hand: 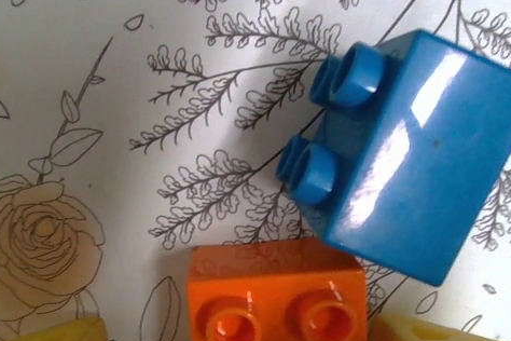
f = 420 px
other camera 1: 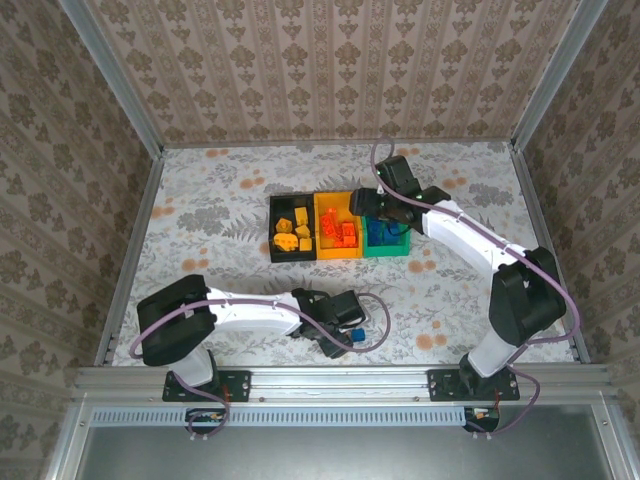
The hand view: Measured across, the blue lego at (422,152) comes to 2.8 cm.
